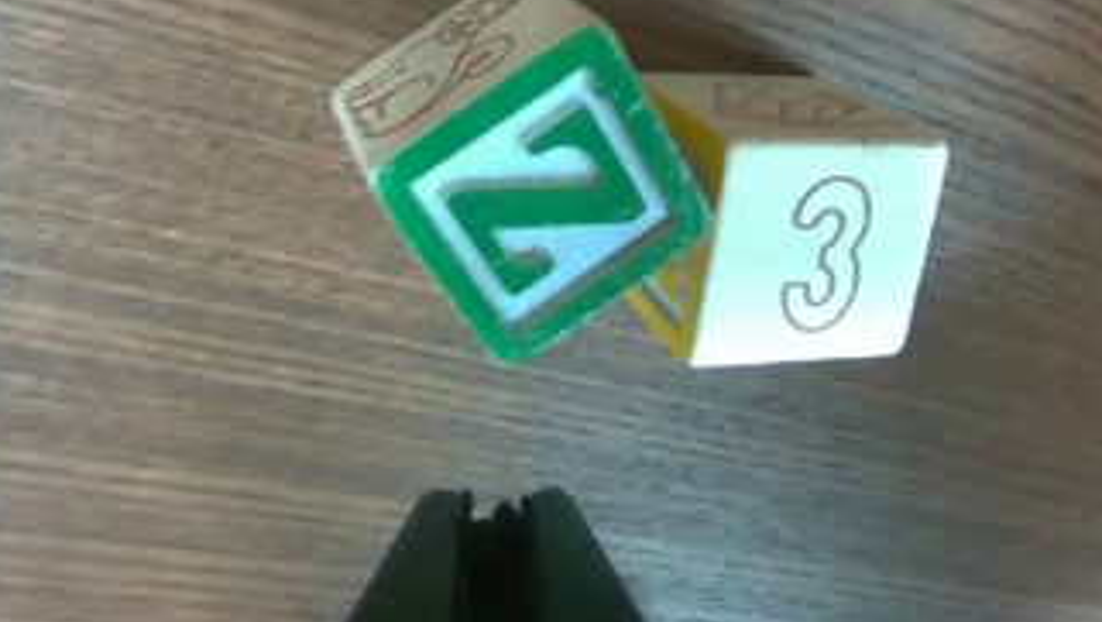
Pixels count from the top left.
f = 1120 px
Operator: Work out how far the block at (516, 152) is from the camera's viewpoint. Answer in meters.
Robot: Somewhere near 0.118 meters.
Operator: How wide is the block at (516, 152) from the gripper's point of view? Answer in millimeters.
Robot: Roughly 30 millimeters.
